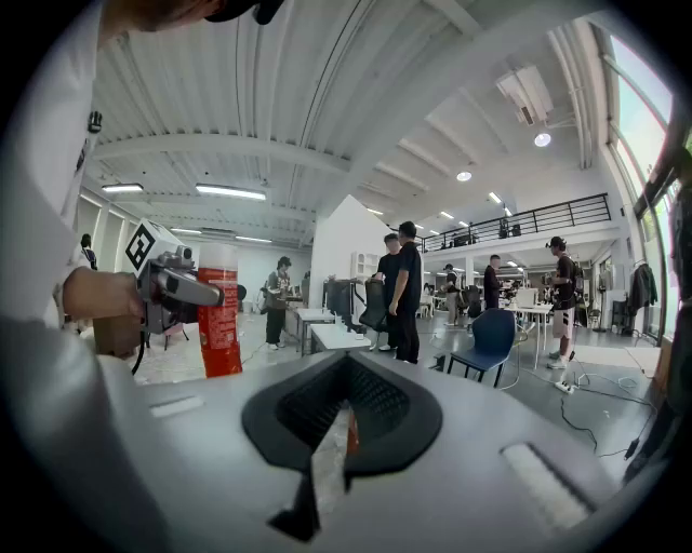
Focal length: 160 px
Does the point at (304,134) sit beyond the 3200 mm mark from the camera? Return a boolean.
false
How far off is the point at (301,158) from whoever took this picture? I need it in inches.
64.7 in
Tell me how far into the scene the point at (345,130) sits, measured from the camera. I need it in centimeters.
139.6 cm
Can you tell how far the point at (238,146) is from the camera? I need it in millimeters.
1351 mm
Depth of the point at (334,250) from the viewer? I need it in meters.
4.019 m
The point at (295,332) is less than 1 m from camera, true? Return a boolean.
false
